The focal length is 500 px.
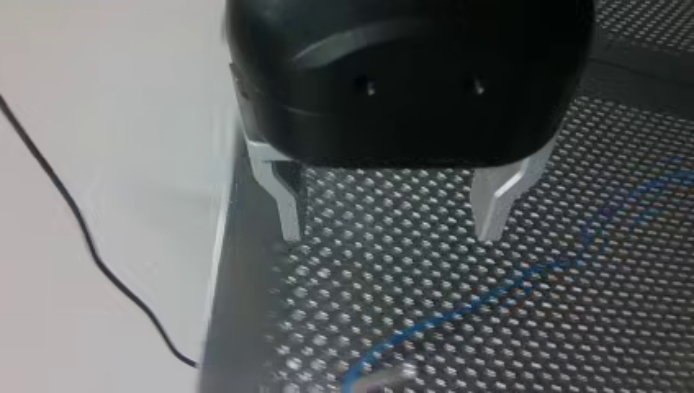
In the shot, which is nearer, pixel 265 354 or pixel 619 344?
pixel 265 354

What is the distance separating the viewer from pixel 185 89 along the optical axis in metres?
0.494

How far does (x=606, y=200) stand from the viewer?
58.1 centimetres

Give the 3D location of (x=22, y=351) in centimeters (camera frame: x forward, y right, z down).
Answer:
(36.5, -24.3, 10.2)

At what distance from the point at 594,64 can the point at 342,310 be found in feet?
1.631

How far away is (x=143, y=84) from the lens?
0.483 metres

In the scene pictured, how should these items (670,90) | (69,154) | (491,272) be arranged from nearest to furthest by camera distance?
(69,154), (491,272), (670,90)

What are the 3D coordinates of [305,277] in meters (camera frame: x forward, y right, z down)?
(0.439, -0.042, 0.058)

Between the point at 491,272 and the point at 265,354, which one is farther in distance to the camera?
the point at 491,272

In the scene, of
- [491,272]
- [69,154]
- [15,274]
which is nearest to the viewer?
[15,274]

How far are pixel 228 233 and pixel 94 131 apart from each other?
15.4cm

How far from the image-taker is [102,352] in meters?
0.377

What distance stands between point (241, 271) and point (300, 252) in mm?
55

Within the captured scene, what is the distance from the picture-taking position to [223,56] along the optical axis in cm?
52.2

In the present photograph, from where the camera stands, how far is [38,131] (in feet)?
1.428

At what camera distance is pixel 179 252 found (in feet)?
1.403

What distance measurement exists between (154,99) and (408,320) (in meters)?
0.319

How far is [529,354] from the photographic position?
47.6 cm

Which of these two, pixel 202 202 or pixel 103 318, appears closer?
pixel 103 318

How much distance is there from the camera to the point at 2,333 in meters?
0.367

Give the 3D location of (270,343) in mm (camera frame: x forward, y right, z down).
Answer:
(410, -67, 108)

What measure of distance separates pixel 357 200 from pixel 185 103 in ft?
0.632

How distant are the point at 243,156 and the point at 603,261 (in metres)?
0.398
